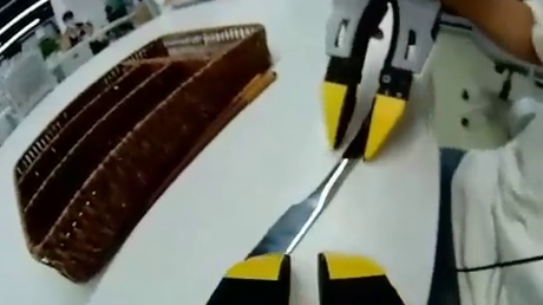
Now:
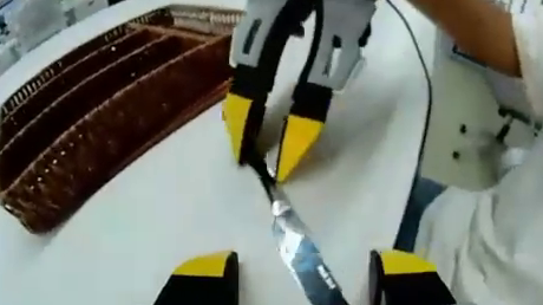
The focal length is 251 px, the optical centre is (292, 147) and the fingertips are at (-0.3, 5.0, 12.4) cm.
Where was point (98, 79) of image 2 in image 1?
[111, 118]
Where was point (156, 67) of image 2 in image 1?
[170, 93]
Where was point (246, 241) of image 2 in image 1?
[305, 239]
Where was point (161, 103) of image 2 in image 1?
[181, 126]
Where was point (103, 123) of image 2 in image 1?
[129, 156]
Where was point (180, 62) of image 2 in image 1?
[191, 83]
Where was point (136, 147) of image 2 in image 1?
[166, 174]
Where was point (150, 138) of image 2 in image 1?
[178, 163]
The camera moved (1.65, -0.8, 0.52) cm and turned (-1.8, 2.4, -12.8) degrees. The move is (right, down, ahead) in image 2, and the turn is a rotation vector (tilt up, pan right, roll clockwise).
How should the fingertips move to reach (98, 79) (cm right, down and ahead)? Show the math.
In image 1: (111, 118)
Lens distortion: too large to triangulate
Depth ≈ 19.5 cm
Right of the camera ≈ -20.1 cm
Down from the camera ≈ -7.1 cm
Offset = (right, down, depth) - fingertips = (-20.1, -7.1, 19.5) - (-0.3, 5.0, 12.4) = (-19.8, -12.1, 7.1) cm
Between the fingers? no
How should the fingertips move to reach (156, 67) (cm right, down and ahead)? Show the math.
In image 1: (170, 93)
Lens distortion: too large to triangulate
Depth ≈ 25.7 cm
Right of the camera ≈ -16.3 cm
Down from the camera ≈ -9.6 cm
Offset = (right, down, depth) - fingertips = (-16.3, -9.6, 25.7) - (-0.3, 5.0, 12.4) = (-16.0, -14.6, 13.3) cm
Between the fingers? no
